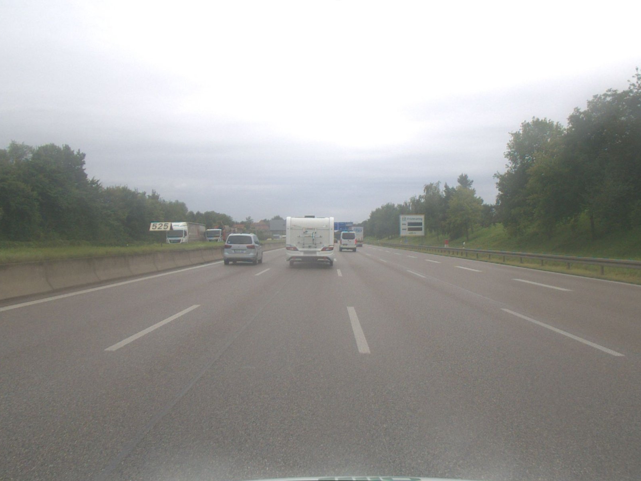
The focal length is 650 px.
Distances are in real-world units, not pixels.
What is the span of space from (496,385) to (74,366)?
15.9 feet

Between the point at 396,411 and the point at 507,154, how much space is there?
6895 cm

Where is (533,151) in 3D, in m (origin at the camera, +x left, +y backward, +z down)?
(-23.55, -70.88, -9.38)

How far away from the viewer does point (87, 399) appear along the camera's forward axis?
6.11m

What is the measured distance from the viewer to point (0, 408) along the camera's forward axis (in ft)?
18.9

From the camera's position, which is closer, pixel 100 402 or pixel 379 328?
pixel 100 402

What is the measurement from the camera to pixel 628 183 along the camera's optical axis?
45630 mm

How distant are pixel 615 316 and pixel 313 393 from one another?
919 cm

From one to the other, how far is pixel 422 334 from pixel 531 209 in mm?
61558

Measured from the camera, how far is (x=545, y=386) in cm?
679

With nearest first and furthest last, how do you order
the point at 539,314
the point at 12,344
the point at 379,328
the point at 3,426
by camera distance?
the point at 3,426, the point at 12,344, the point at 379,328, the point at 539,314

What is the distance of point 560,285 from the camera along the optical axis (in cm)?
2158

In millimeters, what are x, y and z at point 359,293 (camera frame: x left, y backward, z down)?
(-1110, -18077, 1415)

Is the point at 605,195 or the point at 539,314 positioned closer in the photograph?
the point at 539,314

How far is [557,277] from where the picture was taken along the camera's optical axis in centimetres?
2640

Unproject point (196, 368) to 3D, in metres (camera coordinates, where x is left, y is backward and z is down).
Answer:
(1.44, -7.62, 1.43)

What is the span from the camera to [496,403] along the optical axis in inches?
241

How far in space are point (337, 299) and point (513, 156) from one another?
59.2m

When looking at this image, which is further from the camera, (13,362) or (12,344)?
(12,344)

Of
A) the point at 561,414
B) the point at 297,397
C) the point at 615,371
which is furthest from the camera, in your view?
the point at 615,371

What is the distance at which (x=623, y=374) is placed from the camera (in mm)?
7434

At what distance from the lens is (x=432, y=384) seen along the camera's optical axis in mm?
6887

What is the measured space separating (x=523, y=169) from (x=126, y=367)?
224 ft
